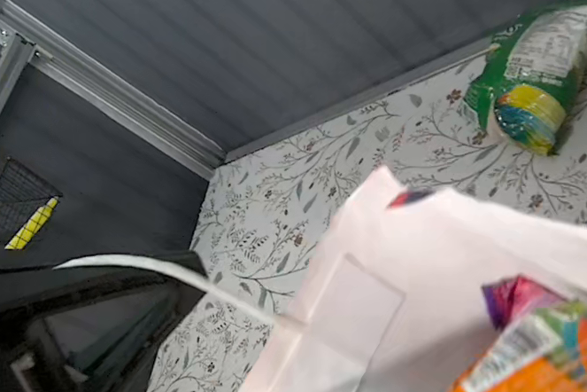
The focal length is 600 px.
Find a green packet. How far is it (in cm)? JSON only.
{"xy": [521, 95], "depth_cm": 54.4}
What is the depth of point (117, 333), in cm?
21.3
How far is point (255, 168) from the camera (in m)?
0.957
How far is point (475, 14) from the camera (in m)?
0.671
